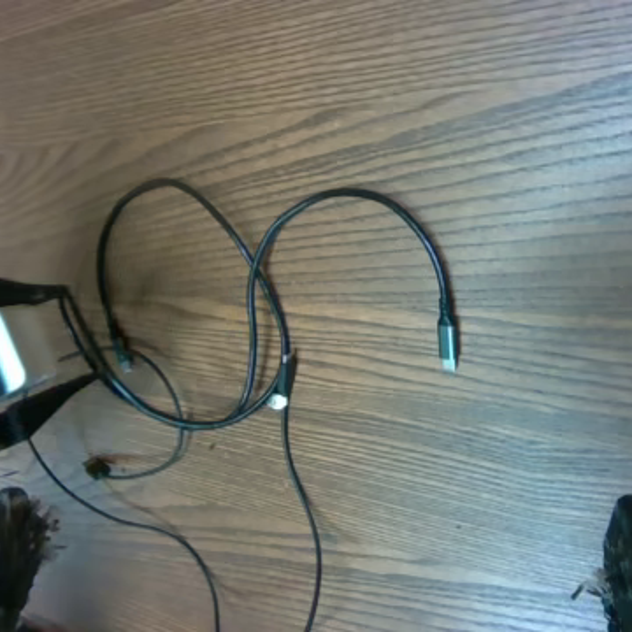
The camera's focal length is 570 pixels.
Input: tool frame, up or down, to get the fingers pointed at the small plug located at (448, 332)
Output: down
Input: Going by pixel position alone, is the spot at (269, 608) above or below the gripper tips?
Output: below
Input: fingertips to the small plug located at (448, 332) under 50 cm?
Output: yes
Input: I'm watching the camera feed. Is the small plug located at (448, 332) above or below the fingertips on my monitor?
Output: above
